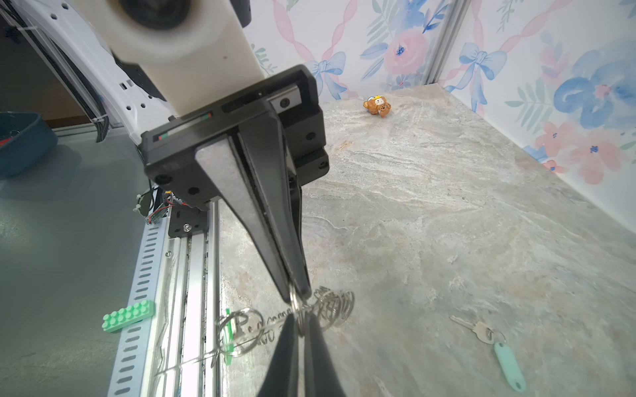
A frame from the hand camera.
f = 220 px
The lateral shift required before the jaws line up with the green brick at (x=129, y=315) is 24.9 centimetres to the left.
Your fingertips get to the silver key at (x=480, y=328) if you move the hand 24.4 centimetres to the right, 20.1 centimetres down and 14.1 centimetres forward.
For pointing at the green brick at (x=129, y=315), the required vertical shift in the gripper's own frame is down.
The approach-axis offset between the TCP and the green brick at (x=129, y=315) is 14.8 centimetres.
